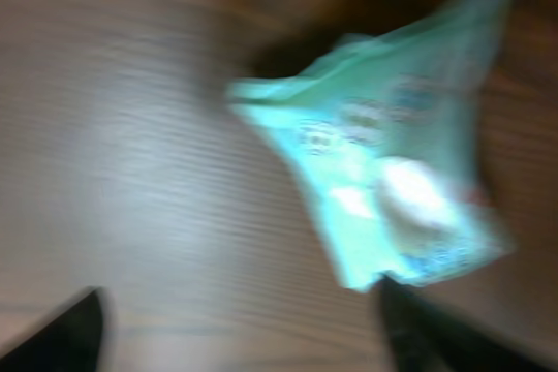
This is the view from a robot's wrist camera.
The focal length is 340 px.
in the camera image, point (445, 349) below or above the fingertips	Below
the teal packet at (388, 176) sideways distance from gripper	Right 6 cm
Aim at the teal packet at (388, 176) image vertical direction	Up
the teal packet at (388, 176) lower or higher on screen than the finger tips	Higher
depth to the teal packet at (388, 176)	12 cm
